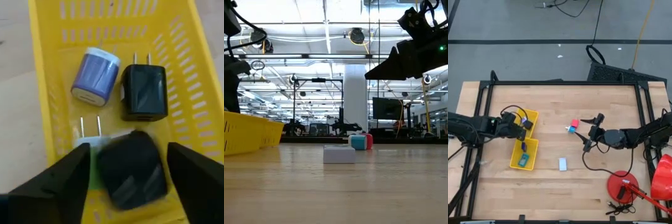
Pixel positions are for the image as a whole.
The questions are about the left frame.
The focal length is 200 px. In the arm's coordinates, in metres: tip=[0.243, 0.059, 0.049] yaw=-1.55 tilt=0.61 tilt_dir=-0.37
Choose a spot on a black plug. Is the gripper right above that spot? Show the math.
Black plug: at (145, 93)
Going straight down, the gripper lands at: (103, 152)
Offset right in the picture: about 0.024 m
Offset up in the picture: about 0.042 m
Picture right, in the arm's axes = (cos(yaw), sin(yaw)) = (cos(-1.55), sin(-1.55)) = (0.021, -1.000)
Picture up, in the arm's axes = (-sin(yaw), cos(yaw)) = (1.000, 0.021)
Move = offset right * picture right + offset up * picture up = 0.024 * (0.021, -1.000) + 0.042 * (1.000, 0.021) = (0.043, -0.023) m
New position = tip + move = (0.243, 0.059) + (0.043, -0.023) = (0.286, 0.036) m
Length of the move = sqrt(0.043^2 + (-0.023)^2) = 0.049 m
Lined up (within 0.02 m)? 0.049 >= 0.02, so no
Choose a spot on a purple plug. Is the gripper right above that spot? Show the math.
Purple plug: at (94, 76)
Going straight down, the gripper lands at: (103, 152)
Offset right in the picture: about -0.013 m
Offset up in the picture: about 0.053 m
Picture right, in the arm's axes = (cos(yaw), sin(yaw)) = (cos(-1.55), sin(-1.55)) = (0.021, -1.000)
Picture up, in the arm's axes = (-sin(yaw), cos(yaw)) = (1.000, 0.021)
Move = offset right * picture right + offset up * picture up = -0.013 * (0.021, -1.000) + 0.053 * (1.000, 0.021) = (0.053, 0.014) m
New position = tip + move = (0.243, 0.059) + (0.053, 0.014) = (0.296, 0.073) m
Length of the move = sqrt(0.053^2 + 0.014^2) = 0.055 m
Lined up (within 0.02 m)? 0.055 >= 0.02, so no
